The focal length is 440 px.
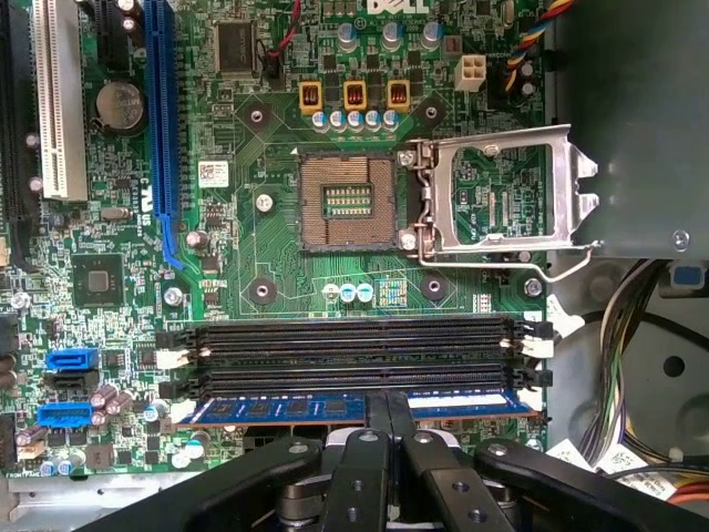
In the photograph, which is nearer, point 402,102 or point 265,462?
point 265,462

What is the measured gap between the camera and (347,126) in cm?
18.8

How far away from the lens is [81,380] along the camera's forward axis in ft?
0.606

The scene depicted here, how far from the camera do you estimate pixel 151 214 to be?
7.48 inches

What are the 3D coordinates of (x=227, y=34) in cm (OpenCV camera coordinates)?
(-5.5, -10.1, 18.6)

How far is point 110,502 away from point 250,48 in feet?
0.716

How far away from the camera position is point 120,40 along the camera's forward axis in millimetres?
182

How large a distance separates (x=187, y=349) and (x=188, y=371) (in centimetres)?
1.2

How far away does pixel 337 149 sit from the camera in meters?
0.189

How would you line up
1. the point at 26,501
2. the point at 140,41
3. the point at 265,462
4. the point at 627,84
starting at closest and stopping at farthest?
the point at 265,462 → the point at 627,84 → the point at 140,41 → the point at 26,501

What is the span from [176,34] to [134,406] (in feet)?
0.535

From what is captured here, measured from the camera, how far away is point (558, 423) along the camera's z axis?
0.671ft

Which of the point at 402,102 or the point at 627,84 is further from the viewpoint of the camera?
the point at 402,102

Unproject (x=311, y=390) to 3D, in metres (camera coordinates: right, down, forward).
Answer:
(-0.018, 0.051, 0.186)

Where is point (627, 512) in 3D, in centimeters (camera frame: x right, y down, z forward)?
(5.0, 4.4, 8.0)

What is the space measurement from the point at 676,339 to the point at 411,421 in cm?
15.2

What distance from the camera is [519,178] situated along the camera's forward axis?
190 mm

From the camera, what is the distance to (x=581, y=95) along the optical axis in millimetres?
175

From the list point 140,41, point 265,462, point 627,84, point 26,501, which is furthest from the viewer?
point 26,501

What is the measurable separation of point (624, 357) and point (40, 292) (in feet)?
0.877

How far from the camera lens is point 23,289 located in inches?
7.53

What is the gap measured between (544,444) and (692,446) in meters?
0.076

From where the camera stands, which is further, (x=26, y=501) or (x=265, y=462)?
(x=26, y=501)
